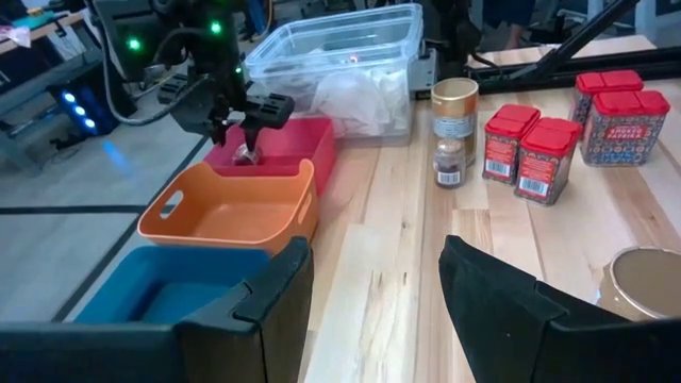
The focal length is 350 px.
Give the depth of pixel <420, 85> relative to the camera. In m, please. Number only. 0.678
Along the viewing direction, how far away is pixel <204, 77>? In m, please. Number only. 0.393
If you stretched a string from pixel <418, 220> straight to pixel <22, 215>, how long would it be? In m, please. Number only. 3.040
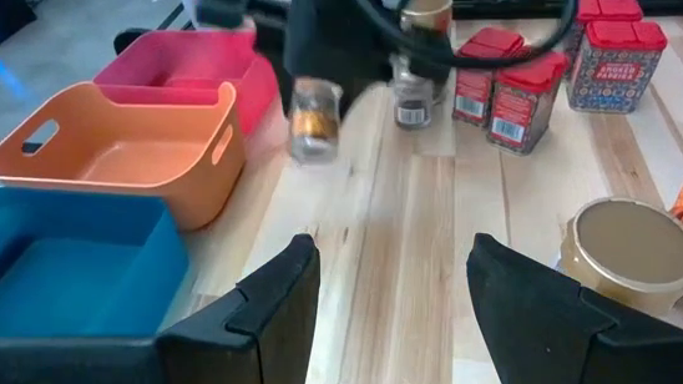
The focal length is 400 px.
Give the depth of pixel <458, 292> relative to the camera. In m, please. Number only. 0.310
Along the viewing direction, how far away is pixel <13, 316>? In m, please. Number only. 0.345
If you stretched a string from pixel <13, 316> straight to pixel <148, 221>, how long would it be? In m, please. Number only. 0.136
